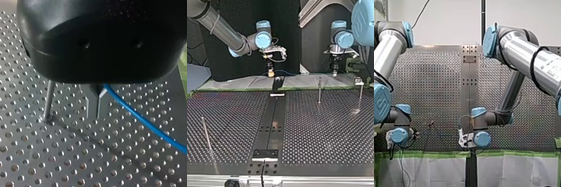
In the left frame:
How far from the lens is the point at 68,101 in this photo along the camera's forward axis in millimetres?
354

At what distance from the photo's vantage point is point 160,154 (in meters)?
0.34

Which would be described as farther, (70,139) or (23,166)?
(70,139)

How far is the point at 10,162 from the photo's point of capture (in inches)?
10.85

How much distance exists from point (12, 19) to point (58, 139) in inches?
10.37

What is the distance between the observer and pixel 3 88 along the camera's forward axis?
341mm

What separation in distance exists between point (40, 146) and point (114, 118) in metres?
0.12

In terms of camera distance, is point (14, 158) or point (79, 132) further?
point (79, 132)

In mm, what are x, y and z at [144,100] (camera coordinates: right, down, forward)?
(84, 11, 397)

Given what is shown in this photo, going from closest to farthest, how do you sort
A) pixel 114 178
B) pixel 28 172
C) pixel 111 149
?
pixel 28 172, pixel 114 178, pixel 111 149

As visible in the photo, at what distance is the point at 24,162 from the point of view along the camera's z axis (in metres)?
0.28

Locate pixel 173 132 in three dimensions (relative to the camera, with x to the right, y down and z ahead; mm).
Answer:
(121, 60, 368)

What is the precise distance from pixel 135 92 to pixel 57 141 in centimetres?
16.6

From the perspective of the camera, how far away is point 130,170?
309 mm

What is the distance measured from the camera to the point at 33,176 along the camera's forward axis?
27.2 centimetres

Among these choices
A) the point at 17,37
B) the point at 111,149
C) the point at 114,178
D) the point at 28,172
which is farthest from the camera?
the point at 17,37

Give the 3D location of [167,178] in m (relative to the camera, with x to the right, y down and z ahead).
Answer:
(0.096, 0.112, 0.315)

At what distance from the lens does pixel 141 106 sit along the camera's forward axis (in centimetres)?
38.8

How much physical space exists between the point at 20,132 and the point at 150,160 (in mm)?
181

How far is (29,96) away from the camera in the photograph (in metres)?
0.35

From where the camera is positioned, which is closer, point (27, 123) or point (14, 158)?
point (14, 158)

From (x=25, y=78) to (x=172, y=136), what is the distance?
24.1cm

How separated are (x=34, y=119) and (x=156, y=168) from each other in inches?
7.01
